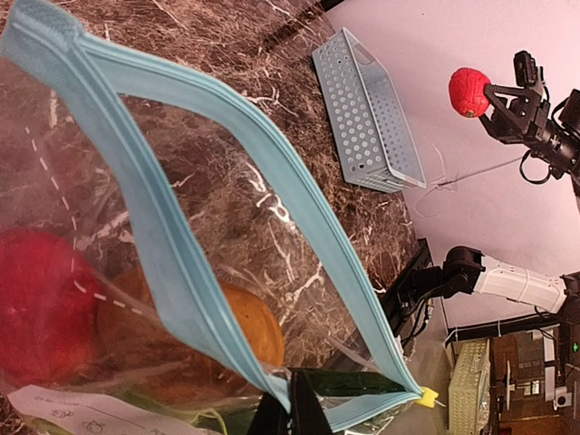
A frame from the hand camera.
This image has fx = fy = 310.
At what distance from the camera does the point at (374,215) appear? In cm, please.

It's 54.1 centimetres away.

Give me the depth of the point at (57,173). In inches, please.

Roughly 7.0 inches from the viewpoint.

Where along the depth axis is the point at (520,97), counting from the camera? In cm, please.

30.9 centimetres or so.

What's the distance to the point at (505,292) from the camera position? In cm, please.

46.5 centimetres, roughly.

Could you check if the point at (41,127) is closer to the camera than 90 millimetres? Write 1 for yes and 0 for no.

0

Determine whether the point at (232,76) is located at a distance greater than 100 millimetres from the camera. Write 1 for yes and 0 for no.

1

